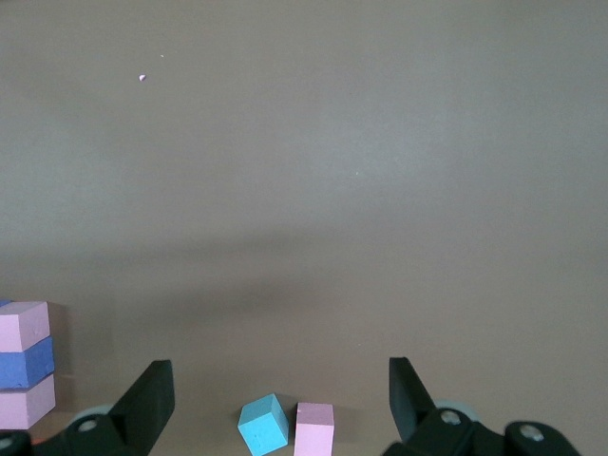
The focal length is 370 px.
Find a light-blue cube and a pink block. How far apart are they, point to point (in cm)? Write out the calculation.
Light-blue cube: pixel (262, 423), depth ≈ 57.1 cm
Pink block: pixel (24, 320), depth ≈ 56.3 cm
Gap across the image ≈ 40.2 cm
Depth gap = 57.1 - 56.3 = 0.8 cm
Straight-line distance = sqrt(gap across the image^2 + depth gap^2) = sqrt(40.2^2 + 0.8^2) = 40.2 cm
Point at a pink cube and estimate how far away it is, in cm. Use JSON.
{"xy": [24, 408], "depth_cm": 56.7}
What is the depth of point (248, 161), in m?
0.584
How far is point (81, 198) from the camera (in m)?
0.597
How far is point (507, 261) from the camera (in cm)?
59.2
